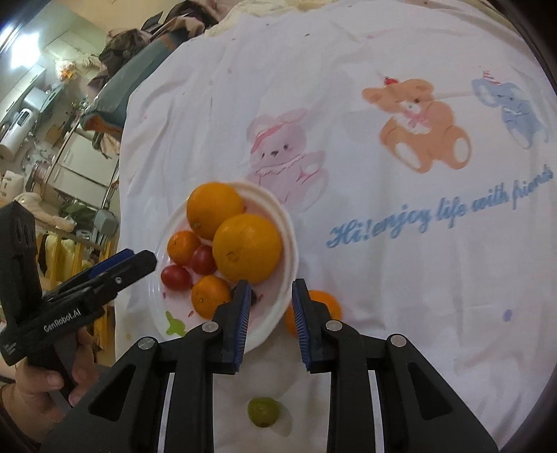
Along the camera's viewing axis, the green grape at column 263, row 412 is 0.139 m out.
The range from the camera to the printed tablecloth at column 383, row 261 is 0.148 m.
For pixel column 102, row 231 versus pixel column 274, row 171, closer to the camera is pixel column 274, row 171.
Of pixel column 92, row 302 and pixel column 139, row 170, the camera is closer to pixel column 92, row 302.
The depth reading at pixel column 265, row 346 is 0.179 m.
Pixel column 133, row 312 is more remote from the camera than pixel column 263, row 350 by 0.066 m.
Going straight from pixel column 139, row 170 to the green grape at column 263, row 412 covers 0.417 m.
